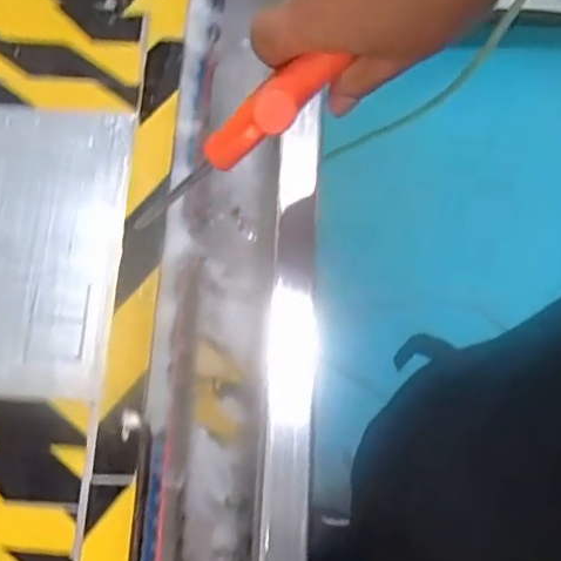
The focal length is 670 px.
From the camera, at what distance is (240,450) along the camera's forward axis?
66.0 centimetres

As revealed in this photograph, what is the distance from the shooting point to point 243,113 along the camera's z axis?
1.145 feet

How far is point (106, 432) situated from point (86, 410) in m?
0.022

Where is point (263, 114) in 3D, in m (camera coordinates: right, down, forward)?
(-0.010, -0.076, 0.326)

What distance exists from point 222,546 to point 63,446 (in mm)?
249

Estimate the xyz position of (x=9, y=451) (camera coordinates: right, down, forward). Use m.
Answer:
(-0.190, 0.120, 0.440)

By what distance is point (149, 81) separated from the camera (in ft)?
1.909

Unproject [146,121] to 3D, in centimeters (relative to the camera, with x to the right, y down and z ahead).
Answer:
(-11.2, -12.7, 55.9)

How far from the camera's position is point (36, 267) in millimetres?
500

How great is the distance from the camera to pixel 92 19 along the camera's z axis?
0.603 m

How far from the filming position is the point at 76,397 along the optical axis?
0.458 meters

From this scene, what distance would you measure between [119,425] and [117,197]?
182mm

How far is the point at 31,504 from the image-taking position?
424 millimetres

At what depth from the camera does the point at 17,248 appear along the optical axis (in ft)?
1.658

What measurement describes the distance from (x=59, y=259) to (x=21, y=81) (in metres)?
0.170

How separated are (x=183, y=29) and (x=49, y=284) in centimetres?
25.6

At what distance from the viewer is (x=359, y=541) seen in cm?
51.2

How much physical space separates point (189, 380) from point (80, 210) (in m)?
0.230
